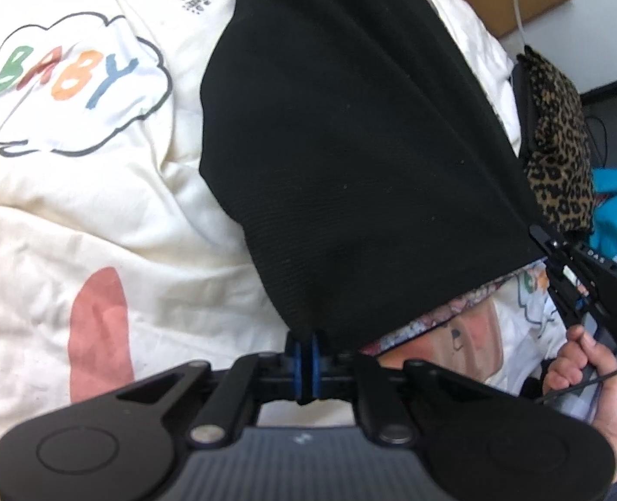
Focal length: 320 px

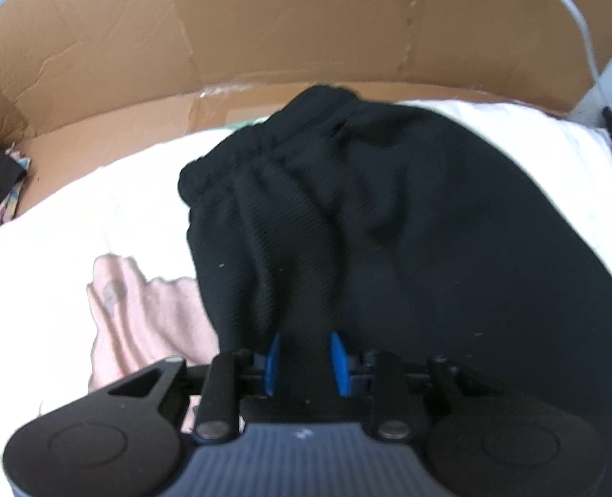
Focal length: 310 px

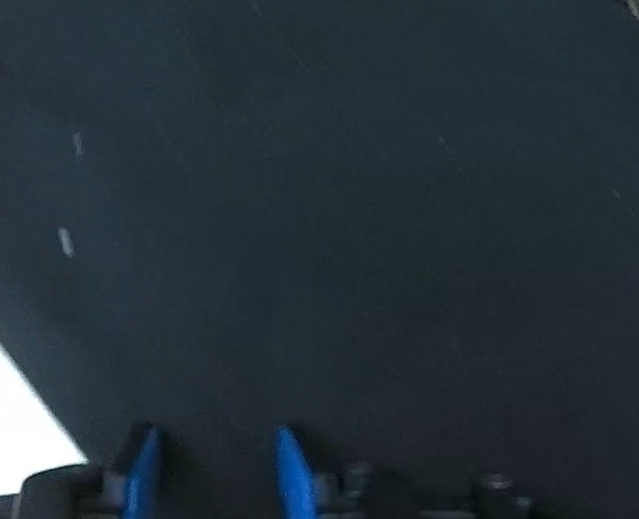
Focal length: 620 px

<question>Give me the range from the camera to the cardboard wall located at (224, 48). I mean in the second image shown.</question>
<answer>approximately 23.7 centimeters</answer>
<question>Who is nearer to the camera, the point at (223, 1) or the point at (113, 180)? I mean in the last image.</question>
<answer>the point at (113, 180)</answer>
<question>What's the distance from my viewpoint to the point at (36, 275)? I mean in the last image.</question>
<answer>approximately 16.5 centimeters</answer>
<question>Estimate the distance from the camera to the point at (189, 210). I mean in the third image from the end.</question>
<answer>approximately 15.7 centimeters</answer>
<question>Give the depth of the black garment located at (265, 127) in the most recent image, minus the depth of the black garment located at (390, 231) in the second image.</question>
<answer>3.1 centimeters</answer>
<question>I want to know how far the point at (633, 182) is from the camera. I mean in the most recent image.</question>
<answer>approximately 24.2 centimeters</answer>
